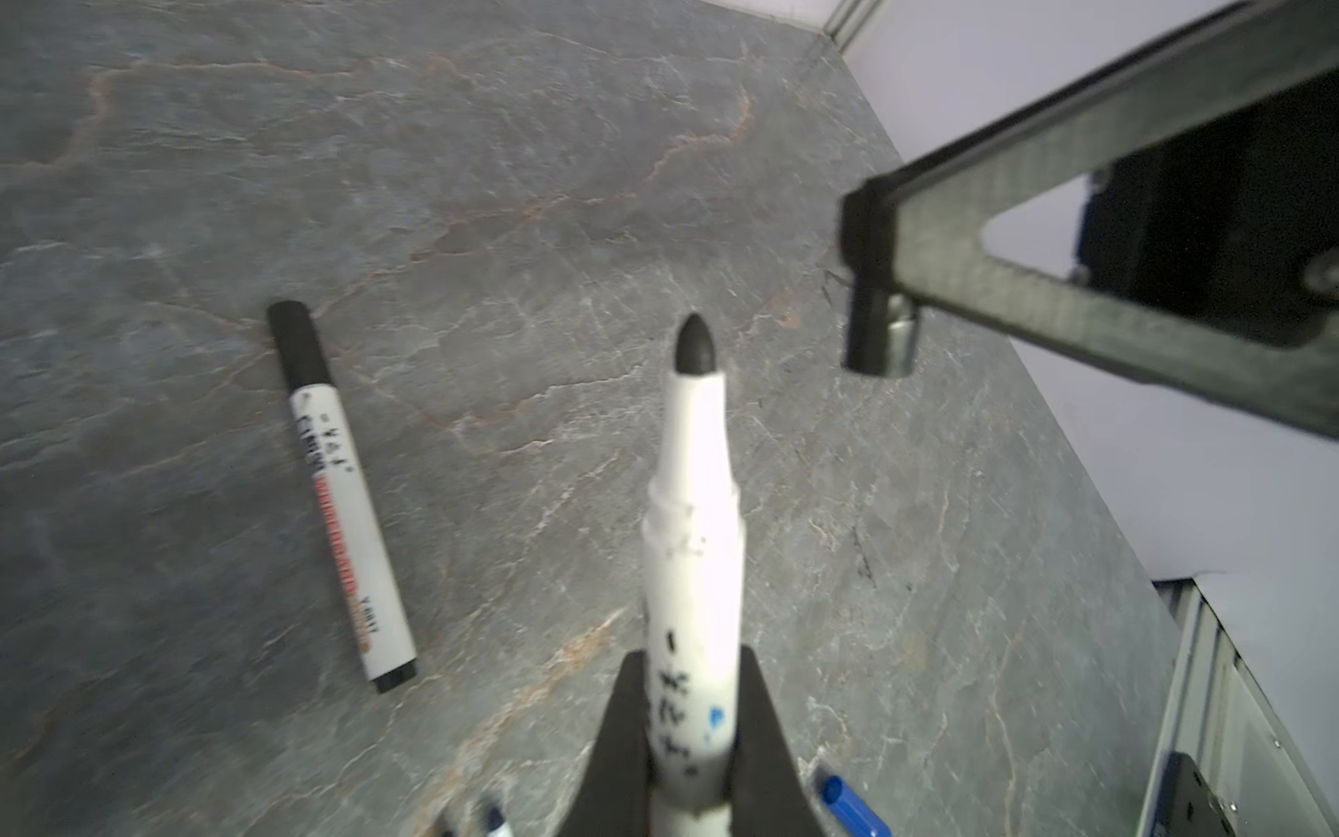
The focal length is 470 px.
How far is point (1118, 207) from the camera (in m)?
0.101
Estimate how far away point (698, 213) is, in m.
0.327
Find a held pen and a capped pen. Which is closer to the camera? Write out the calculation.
Held pen: pixel (692, 579), depth ~ 5.7 cm
Capped pen: pixel (340, 492), depth ~ 16.4 cm
Depths: 5.7 < 16.4
Closer to the camera: held pen
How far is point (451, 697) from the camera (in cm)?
16.9
